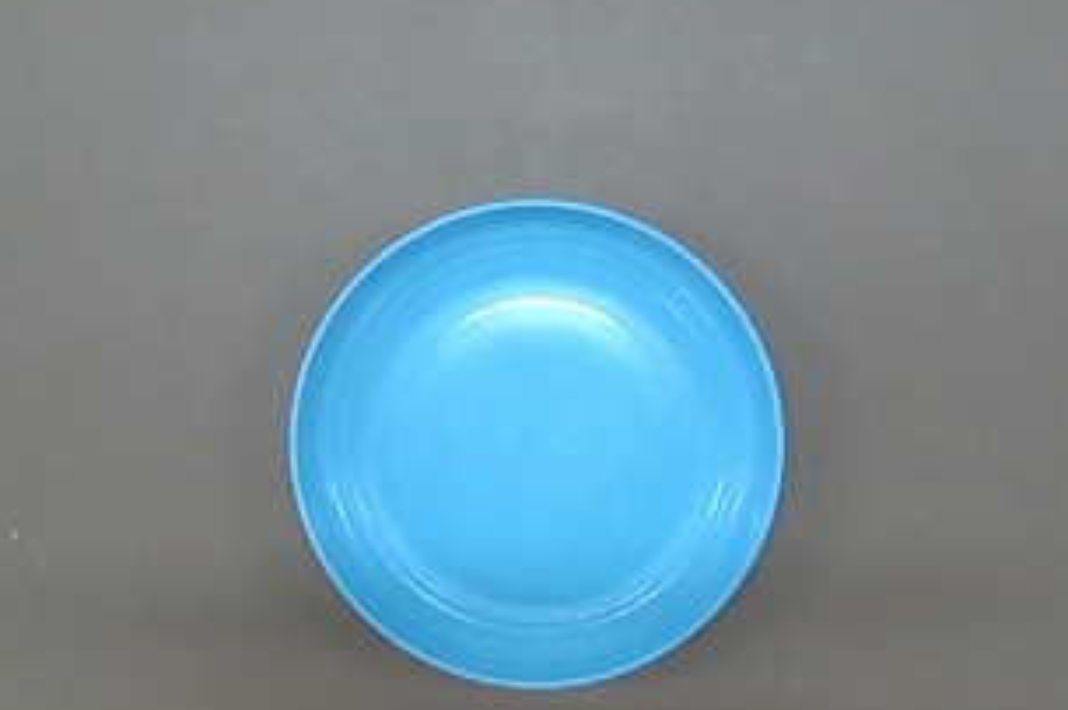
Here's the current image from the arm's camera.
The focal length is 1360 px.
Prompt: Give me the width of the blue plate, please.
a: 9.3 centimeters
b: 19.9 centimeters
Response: b

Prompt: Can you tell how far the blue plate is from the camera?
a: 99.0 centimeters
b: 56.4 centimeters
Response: b

